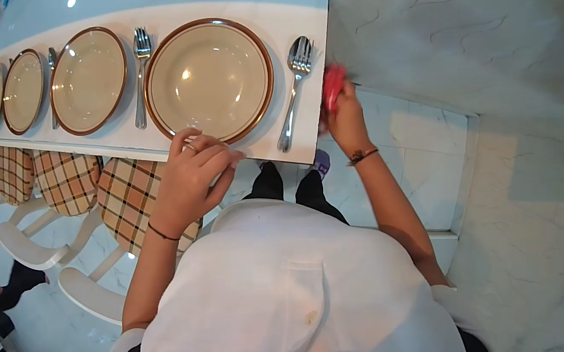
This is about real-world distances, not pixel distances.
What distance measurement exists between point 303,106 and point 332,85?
68 millimetres

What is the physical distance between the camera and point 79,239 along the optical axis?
62.7 cm

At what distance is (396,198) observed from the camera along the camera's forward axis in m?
0.412

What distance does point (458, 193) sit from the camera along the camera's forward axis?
4.819 ft

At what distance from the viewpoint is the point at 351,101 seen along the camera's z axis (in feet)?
1.423

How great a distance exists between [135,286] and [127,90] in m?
0.337

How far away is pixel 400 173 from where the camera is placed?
1446mm

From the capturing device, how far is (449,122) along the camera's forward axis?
1.366 meters

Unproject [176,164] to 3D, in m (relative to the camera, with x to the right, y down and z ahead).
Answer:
(-0.129, -0.014, 0.302)

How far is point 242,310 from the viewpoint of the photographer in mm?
177

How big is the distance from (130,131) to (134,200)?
1.317 feet

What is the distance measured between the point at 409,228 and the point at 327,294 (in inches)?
10.48

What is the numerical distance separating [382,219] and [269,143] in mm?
227

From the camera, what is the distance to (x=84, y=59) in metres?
0.360

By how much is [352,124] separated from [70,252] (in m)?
0.799

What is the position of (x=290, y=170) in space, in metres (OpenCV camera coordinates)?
(0.044, -0.027, 1.363)

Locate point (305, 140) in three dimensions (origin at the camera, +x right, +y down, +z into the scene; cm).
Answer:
(3.8, -5.7, 42.6)

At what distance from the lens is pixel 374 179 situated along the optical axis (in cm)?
42.9
